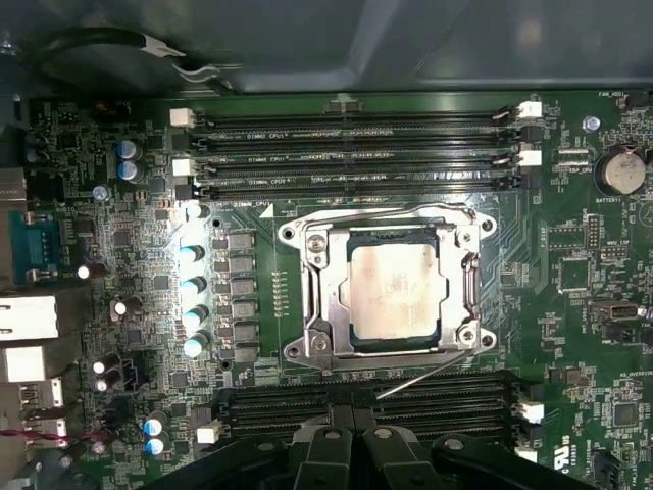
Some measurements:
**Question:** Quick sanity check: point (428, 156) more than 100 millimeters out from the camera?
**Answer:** Yes.

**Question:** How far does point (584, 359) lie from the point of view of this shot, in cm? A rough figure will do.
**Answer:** Roughly 20 centimeters.

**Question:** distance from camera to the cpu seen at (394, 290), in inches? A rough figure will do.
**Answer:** 7 inches.

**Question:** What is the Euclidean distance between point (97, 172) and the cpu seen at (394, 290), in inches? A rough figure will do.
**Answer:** It's about 6 inches.

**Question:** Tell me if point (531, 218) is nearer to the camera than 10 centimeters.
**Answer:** No.

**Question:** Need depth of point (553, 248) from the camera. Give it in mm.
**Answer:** 198 millimeters, roughly.

